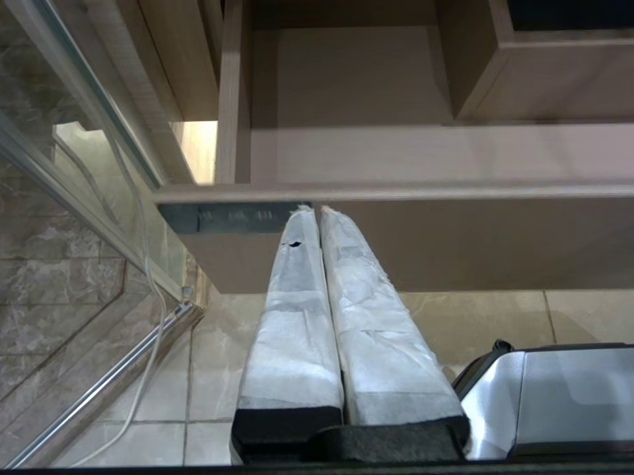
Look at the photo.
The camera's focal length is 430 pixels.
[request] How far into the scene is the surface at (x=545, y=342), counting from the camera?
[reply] About 0.674 metres.
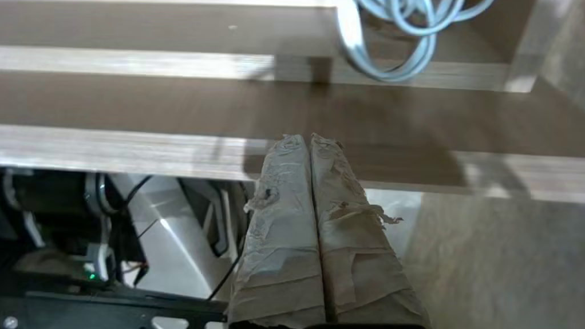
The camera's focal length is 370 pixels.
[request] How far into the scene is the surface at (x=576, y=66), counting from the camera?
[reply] About 0.347 metres.
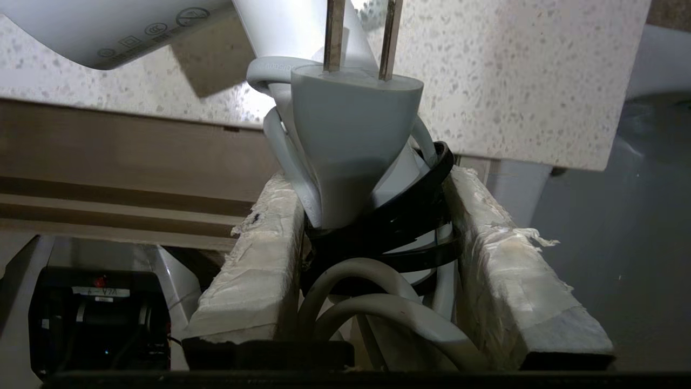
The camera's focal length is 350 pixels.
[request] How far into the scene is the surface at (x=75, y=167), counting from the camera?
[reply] About 0.733 metres.
